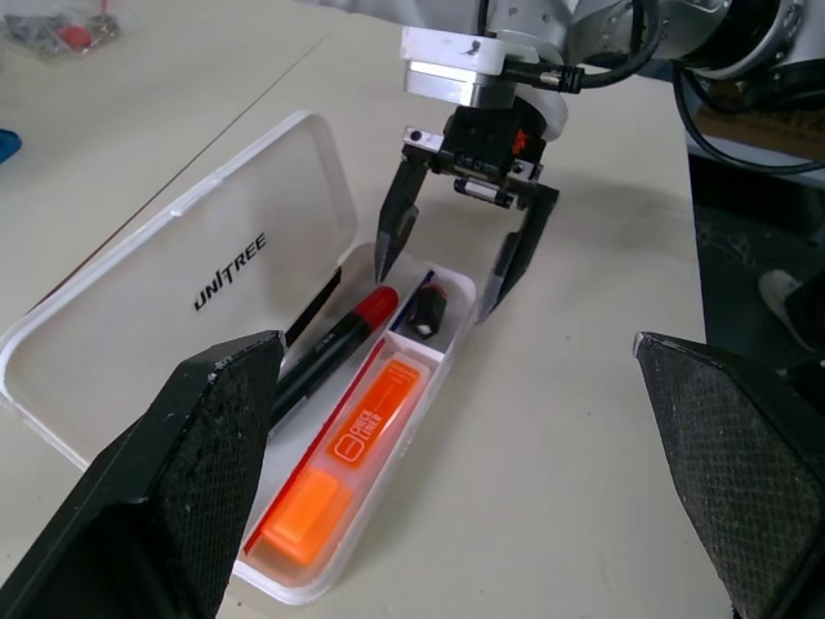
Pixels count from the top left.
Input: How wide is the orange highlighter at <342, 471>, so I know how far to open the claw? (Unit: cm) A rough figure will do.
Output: About 3 cm across.
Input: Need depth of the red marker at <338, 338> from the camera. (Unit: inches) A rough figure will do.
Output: It's about 11 in away.
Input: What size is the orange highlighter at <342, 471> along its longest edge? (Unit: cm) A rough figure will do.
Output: Roughly 12 cm.
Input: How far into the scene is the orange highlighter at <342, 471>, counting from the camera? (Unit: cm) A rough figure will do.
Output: Looks like 23 cm.
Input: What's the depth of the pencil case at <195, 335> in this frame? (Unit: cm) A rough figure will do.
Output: Its depth is about 23 cm.
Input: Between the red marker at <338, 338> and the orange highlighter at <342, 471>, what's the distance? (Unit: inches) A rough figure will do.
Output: It comes to 3 in.
